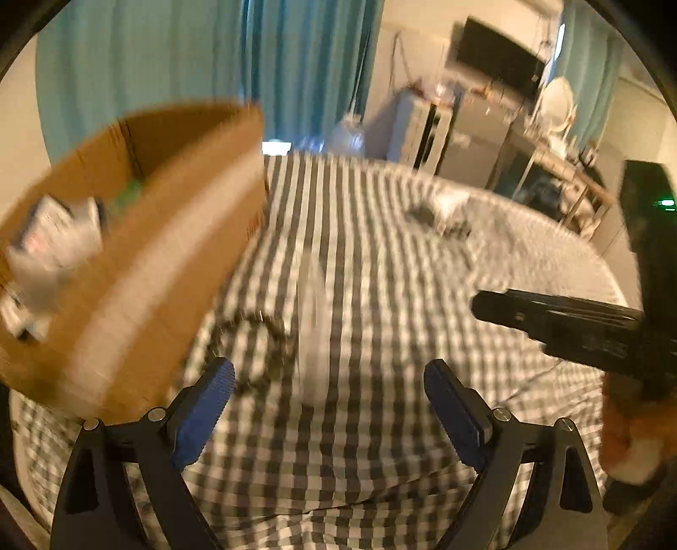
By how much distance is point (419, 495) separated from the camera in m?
0.133

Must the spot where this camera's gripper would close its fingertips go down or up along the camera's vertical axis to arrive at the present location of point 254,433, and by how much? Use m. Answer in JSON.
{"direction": "down", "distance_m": 0.066}

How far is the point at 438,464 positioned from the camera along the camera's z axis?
149 mm

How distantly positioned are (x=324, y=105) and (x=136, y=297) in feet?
6.471

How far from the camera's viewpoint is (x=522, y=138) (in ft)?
4.018

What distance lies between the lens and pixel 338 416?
6.90 inches

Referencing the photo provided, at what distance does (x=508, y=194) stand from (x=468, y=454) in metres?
2.142

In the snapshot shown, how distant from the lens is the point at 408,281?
0.872 ft

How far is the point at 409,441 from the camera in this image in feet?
0.539

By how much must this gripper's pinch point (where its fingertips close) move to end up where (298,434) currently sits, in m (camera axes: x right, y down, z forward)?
(-0.021, 0.067, 0.032)

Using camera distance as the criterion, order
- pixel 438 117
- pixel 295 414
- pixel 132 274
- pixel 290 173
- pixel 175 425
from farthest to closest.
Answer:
1. pixel 438 117
2. pixel 290 173
3. pixel 295 414
4. pixel 132 274
5. pixel 175 425

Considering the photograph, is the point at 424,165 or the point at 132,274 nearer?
the point at 132,274

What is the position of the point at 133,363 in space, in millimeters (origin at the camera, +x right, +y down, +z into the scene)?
(-123, 47, 125)

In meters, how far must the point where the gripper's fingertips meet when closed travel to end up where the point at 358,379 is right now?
0.079

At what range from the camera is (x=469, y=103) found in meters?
1.084

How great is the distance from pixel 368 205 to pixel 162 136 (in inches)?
11.20

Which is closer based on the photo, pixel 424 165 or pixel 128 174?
pixel 128 174

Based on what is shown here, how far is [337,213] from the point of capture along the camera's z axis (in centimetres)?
32.0

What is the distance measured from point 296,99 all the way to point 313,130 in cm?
28.7

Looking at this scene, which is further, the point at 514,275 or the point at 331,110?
the point at 331,110

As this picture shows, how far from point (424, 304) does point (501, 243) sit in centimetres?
19.8

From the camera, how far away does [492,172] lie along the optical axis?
1.469m

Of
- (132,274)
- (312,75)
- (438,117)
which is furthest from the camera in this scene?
(312,75)

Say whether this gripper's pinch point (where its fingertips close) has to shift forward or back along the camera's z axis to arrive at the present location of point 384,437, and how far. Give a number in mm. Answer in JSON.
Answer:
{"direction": "forward", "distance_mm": 36}

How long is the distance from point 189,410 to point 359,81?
2.033 m

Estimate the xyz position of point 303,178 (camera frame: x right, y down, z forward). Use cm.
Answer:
(-3.6, -16.0, 35.1)

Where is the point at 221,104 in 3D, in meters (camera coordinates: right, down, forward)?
(-0.102, -0.176, 0.187)
